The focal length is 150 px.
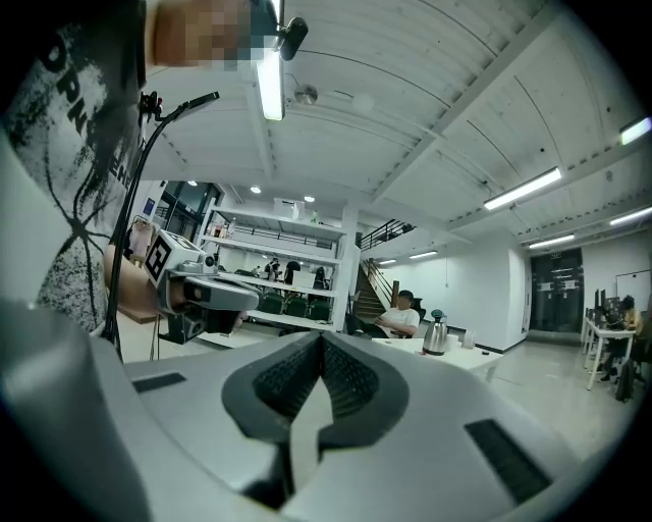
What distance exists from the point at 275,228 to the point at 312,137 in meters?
1.476

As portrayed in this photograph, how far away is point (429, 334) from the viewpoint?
837 mm

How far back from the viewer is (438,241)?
413.2 centimetres

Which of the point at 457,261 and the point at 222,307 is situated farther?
the point at 457,261

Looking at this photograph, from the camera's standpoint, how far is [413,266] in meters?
5.667

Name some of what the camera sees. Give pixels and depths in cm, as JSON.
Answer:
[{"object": "kettle", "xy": [435, 332], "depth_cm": 80.3}]

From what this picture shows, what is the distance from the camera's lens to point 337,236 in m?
2.299

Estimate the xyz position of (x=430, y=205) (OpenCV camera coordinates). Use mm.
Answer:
(2095, -1035, 2638)

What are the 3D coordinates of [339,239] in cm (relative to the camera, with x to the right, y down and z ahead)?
(23.2, -30.0, 252.5)

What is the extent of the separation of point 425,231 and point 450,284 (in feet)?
6.005

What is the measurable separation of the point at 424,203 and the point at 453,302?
3130 mm

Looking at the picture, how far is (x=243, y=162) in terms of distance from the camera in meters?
2.244

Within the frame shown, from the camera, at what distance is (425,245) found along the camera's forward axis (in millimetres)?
4693

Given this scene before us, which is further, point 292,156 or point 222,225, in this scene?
point 292,156

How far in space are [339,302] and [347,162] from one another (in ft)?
7.124

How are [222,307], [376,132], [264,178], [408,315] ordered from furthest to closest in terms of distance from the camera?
1. [264,178]
2. [408,315]
3. [376,132]
4. [222,307]

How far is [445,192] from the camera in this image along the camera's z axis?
2141 millimetres

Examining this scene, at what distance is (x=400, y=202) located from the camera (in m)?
2.810
